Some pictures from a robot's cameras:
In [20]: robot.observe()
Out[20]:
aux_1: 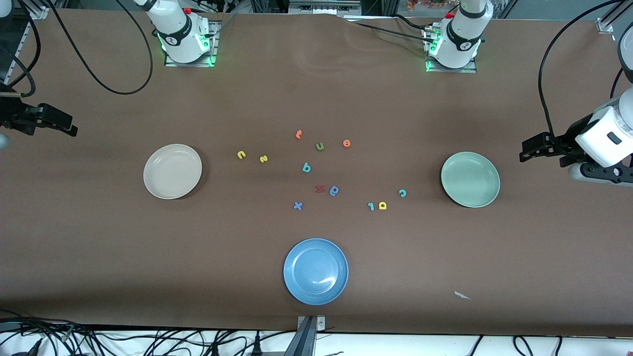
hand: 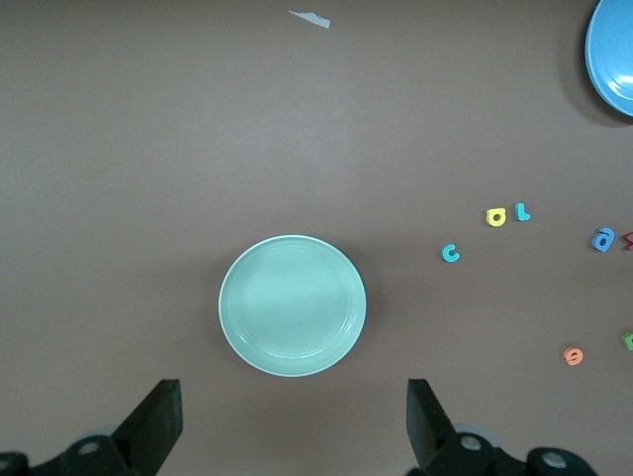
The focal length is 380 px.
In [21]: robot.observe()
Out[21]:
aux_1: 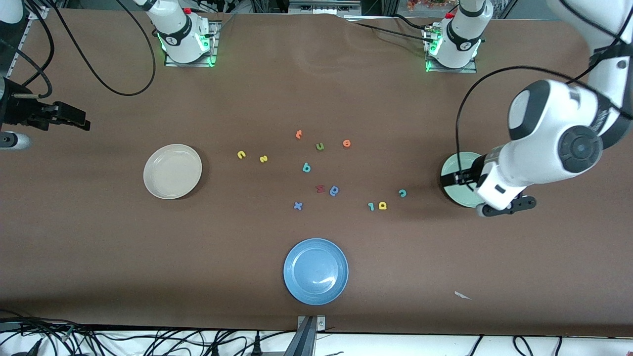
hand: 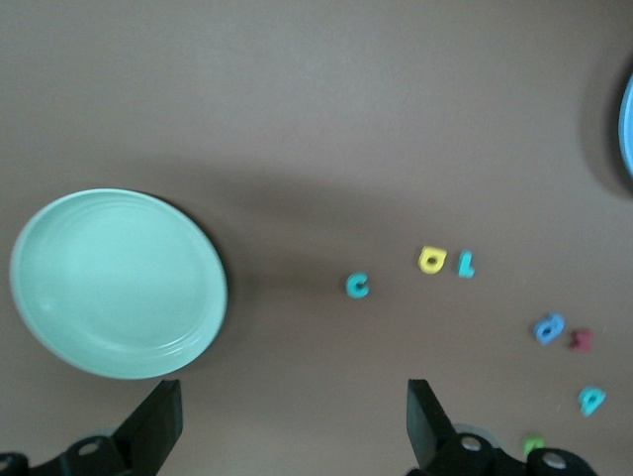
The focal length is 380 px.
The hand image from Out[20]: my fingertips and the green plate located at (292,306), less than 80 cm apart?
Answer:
Yep.
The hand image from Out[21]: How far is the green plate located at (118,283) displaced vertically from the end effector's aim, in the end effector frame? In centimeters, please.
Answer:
up: 0.1
